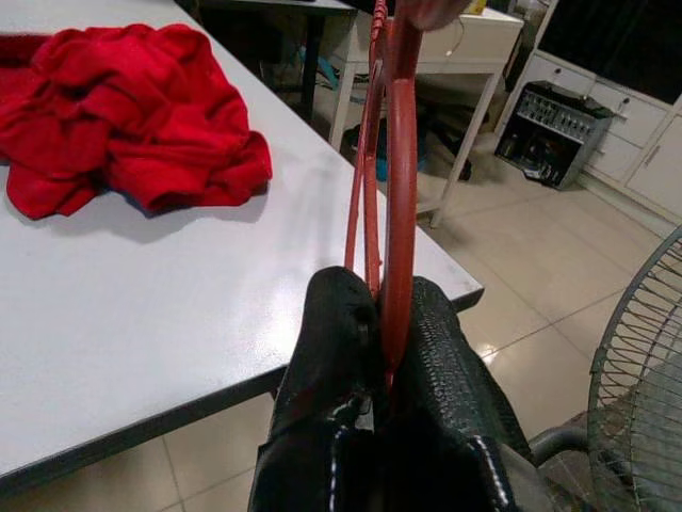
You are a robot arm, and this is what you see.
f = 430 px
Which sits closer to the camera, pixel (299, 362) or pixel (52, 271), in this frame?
pixel (299, 362)
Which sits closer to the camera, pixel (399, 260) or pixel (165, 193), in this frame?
pixel (399, 260)
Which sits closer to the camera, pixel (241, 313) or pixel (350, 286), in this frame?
pixel (350, 286)
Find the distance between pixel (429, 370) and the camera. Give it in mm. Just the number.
62
